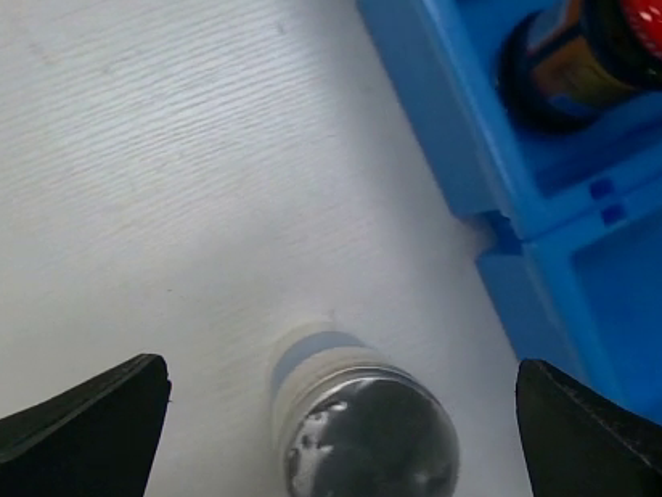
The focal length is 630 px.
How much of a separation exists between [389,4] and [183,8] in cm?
10.9

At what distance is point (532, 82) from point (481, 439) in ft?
0.635

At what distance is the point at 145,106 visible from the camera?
33.1 centimetres

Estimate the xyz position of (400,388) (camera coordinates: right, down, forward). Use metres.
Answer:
(0.022, 0.043, 0.192)

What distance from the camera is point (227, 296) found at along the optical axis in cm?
33.3

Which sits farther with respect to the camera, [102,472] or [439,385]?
[439,385]

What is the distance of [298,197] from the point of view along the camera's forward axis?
0.339 metres

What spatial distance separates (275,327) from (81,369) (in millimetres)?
101

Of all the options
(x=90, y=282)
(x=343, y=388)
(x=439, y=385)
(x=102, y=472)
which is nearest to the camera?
(x=102, y=472)

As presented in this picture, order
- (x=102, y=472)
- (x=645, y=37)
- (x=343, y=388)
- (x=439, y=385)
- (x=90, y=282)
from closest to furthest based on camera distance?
(x=102, y=472) → (x=343, y=388) → (x=645, y=37) → (x=90, y=282) → (x=439, y=385)

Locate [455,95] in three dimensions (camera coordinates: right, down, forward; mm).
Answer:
(47, -58, 242)

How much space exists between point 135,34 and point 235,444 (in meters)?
0.217

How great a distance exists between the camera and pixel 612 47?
239mm

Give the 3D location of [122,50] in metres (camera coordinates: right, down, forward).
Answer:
(-0.104, -0.099, 0.330)

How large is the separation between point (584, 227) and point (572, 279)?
0.020 metres

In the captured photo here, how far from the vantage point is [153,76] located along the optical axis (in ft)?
1.087

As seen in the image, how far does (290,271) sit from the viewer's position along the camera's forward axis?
1.108 feet

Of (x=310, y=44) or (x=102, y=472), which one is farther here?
(x=310, y=44)

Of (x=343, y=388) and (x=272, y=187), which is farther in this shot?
(x=272, y=187)

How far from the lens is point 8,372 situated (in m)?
0.319

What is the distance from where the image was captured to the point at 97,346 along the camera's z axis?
0.325m

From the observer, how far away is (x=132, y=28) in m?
0.331

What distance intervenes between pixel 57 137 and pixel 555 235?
0.243m
